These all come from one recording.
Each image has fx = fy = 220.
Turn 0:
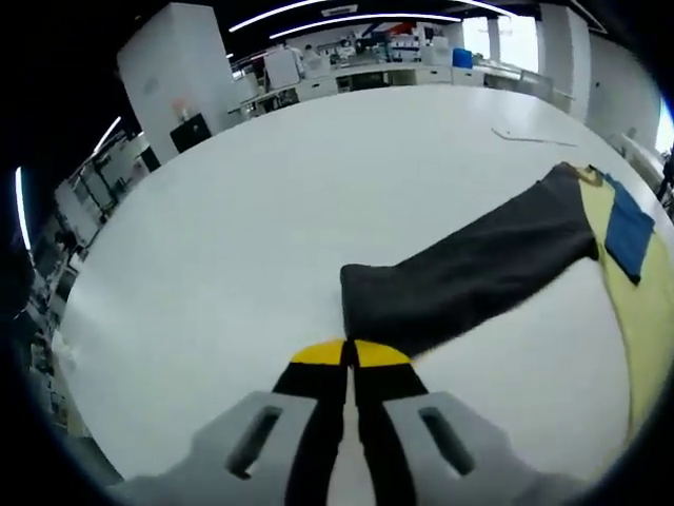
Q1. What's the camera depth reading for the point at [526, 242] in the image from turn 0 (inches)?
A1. Approx. 6.3 inches.

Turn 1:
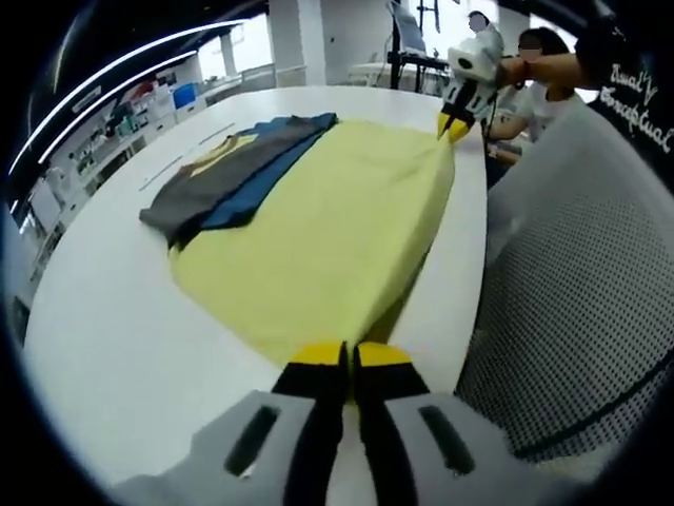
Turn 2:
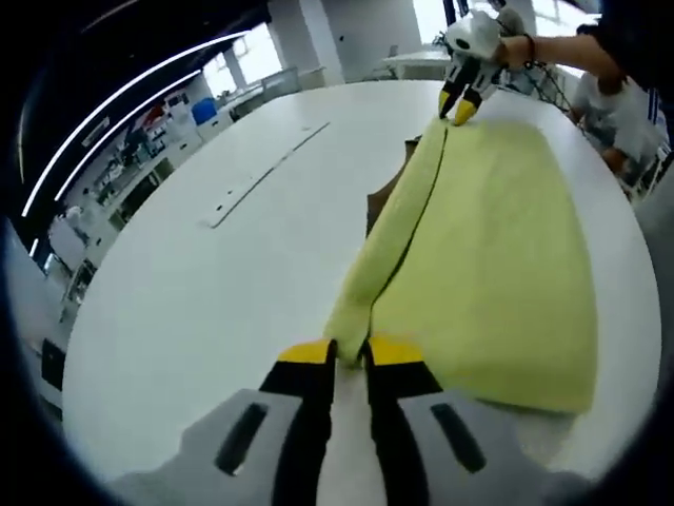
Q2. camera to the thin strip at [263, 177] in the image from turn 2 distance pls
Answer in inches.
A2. Approx. 12.1 inches.

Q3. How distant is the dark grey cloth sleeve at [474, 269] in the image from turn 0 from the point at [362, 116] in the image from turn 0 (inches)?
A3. Approx. 18.7 inches.

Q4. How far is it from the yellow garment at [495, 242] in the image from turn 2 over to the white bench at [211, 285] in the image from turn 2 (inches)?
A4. Approx. 10.2 inches.

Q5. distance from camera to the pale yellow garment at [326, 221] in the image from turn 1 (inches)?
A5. Approx. 7.8 inches.

